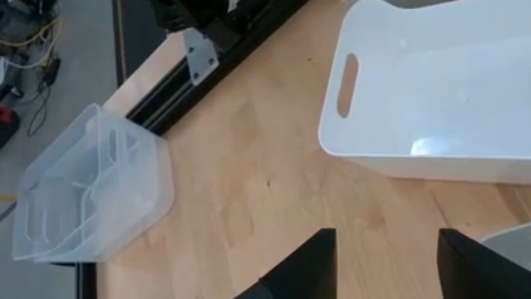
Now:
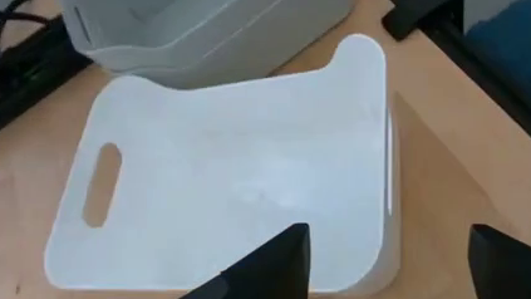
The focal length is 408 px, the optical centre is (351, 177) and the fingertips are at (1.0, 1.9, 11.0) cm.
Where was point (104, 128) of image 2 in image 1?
[350, 41]
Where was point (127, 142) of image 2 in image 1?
[365, 53]
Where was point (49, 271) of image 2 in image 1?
[322, 143]
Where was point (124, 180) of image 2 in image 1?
[362, 84]
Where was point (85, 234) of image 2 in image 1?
[340, 124]
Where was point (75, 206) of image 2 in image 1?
[333, 101]
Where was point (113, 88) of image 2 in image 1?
[355, 11]
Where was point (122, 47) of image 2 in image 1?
out of view
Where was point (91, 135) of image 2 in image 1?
[341, 45]
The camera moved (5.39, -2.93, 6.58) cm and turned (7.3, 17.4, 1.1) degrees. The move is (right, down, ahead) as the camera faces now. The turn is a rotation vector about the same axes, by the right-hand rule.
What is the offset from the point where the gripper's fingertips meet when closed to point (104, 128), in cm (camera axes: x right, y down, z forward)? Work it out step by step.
In image 1: (350, 41)
Lens distortion: small
Corrected for the turn = (350, 41) rotated by (-7.3, -17.4, -1.1) degrees = (222, 93)
Disparity in x = 222 − 104 = 118 px
Pixels from centre = 222 − 351 = -129 px
Depth = (focal length × move right − pixels from centre × move ahead) / disparity = (408 × 5.39 − (-129) × 6.58) / 118 = (2199.12 − (-848.82)) / 118 = 3047.94 / 118 = 25.8 cm
Right of the camera = (x − centre x) × depth / focal length = (104 − 351) × 25.8 / 408 = -15.6 cm
Down from the camera = (y − centre y) × depth / focal length = (128 − 177) × 25.8 / 408 = -3.1 cm
From the fingertips = (right, down, depth) − fingertips = (-15.6, -3.1, 25.8) − (1.0, 1.9, 11.0) = (-16.6, -5.0, 14.8) cm
Between the fingers? no
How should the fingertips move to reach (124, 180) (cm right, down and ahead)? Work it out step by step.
In image 1: (362, 84)
Lens distortion: small
Corrected for the turn = (362, 84) rotated by (-7.3, -17.4, -1.1) degrees = (235, 136)
Disparity in x = 235 − 124 = 111 px
Pixels from centre = 235 − 351 = -116 px
Depth = (focal length × move right − pixels from centre × move ahead) / disparity = (408 × 5.39 − (-116) × 6.58) / 111 = (2199.12 − (-763.28)) / 111 = 2962.4 / 111 = 26.7 cm
Right of the camera = (x − centre x) × depth / focal length = (124 − 351) × 26.7 / 408 = -14.9 cm
Down from the camera = (y − centre y) × depth / focal length = (180 − 177) × 26.7 / 408 = 0.2 cm
From the fingertips = (right, down, depth) − fingertips = (-14.9, 0.2, 26.7) − (1.0, 1.9, 11.0) = (-15.9, -1.7, 15.7) cm
Between the fingers? no
